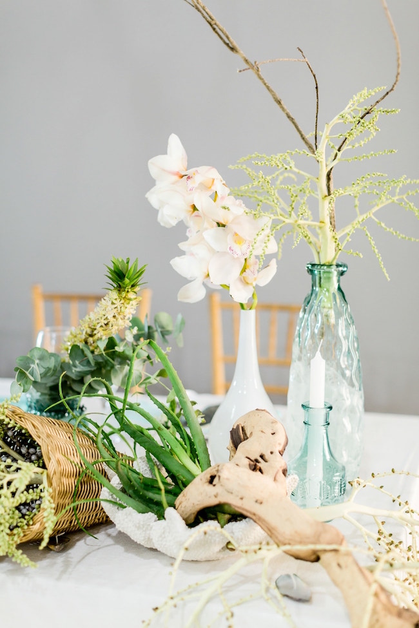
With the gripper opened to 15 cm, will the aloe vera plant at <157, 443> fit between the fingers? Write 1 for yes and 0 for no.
0
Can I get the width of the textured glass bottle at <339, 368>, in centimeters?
9.3
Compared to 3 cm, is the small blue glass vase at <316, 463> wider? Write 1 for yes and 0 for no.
1
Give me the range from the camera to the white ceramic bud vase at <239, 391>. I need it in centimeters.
120.6
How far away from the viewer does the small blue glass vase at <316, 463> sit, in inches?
43.4
